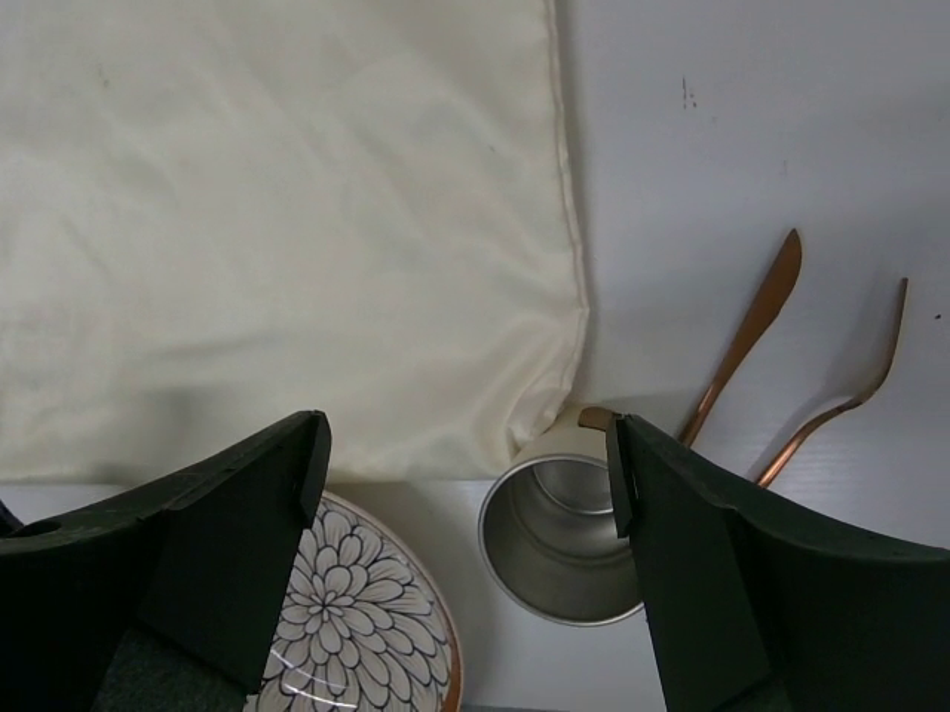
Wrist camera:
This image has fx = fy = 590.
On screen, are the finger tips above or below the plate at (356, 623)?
The finger tips appear above the plate at (356, 623) in the photo.
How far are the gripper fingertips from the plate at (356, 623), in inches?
It measures 11.1 inches.
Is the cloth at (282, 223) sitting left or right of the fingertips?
Left, that's it.
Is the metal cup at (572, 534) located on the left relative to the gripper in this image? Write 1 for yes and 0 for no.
0
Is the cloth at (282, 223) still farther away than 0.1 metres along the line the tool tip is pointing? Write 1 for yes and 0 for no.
1
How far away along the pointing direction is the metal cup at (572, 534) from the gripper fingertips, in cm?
3.7 centimetres more.
